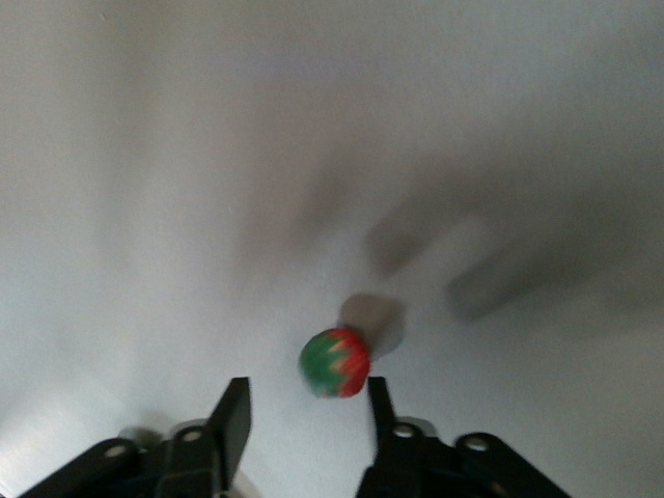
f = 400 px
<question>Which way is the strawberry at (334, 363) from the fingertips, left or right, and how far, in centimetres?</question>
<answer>Around 1.1 centimetres right.</answer>
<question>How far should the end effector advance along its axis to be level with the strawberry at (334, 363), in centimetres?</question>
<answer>Still 1.4 centimetres.</answer>
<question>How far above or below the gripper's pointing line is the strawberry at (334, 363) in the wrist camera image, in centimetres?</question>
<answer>0.8 centimetres up in the wrist view.</answer>
